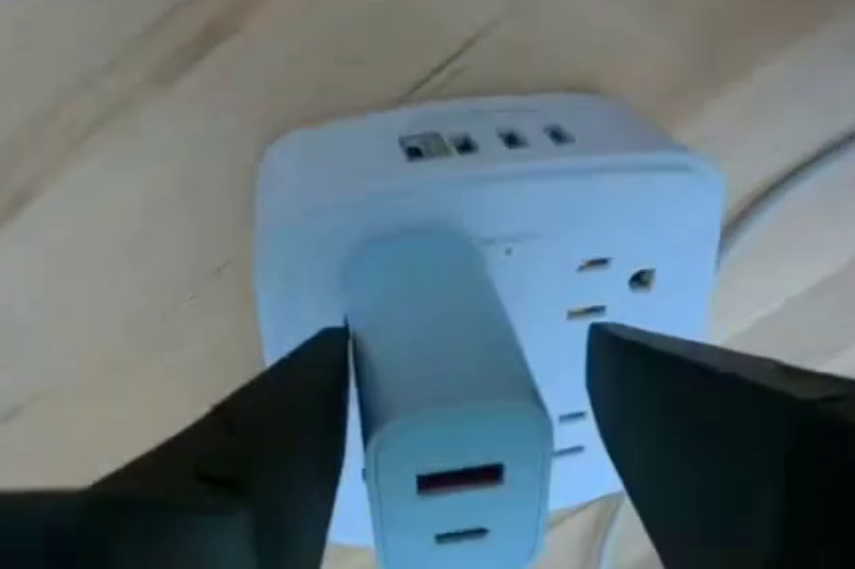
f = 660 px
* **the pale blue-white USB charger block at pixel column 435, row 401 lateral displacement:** left 0.5 cm
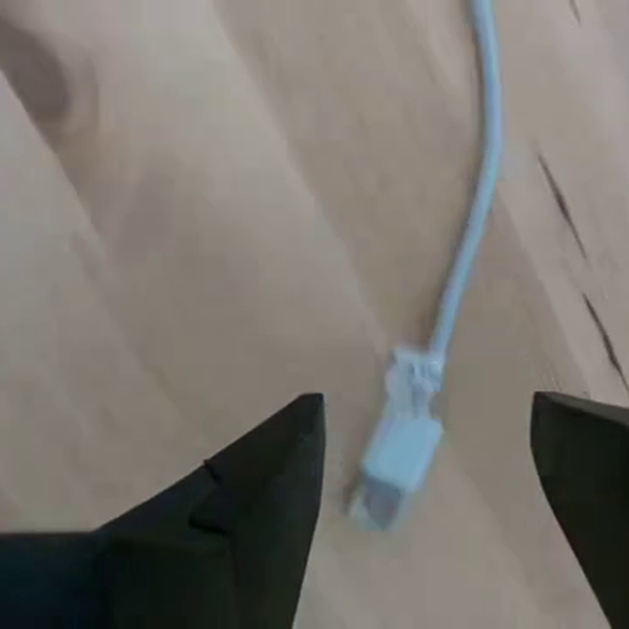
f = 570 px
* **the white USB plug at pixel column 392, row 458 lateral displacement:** left 0.6 cm
